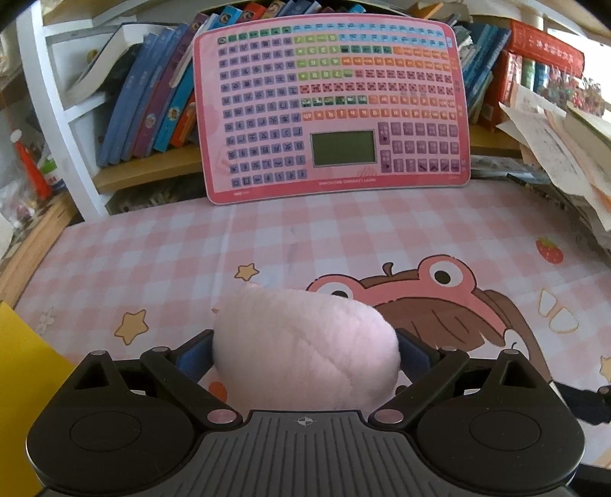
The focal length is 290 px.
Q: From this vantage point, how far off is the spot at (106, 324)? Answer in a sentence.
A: It's 19.9 centimetres away.
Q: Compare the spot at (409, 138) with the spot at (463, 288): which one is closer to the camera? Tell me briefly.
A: Going with the spot at (463, 288).
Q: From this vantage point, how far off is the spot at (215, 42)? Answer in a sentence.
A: It's about 23.8 centimetres away.
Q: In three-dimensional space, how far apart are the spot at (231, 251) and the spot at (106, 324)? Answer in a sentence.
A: It comes to 13.4 centimetres.
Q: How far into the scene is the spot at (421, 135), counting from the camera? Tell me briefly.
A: Somewhere near 28.0 centimetres.
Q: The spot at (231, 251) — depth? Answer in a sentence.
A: I'd say 25.0 centimetres.
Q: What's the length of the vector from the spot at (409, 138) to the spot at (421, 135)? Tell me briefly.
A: About 1.4 centimetres, straight-line.
